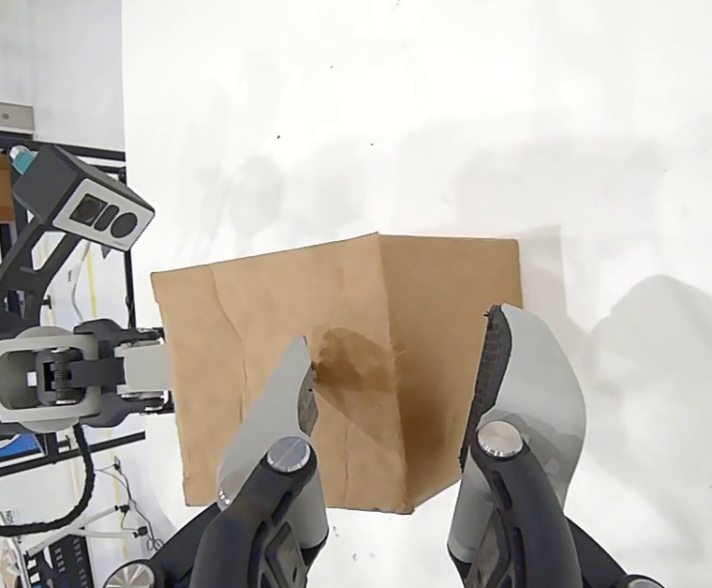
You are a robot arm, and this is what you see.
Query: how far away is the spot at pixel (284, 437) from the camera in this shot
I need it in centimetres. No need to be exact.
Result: approximately 9 cm
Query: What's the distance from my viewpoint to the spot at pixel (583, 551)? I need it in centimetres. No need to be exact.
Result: approximately 7 cm
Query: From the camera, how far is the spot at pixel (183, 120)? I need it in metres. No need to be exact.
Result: approximately 0.40 m
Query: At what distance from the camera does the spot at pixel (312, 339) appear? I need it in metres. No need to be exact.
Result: approximately 0.13 m
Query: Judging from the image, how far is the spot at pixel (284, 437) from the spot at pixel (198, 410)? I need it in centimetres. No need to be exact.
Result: approximately 9 cm
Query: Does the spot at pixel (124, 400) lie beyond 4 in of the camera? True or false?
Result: true
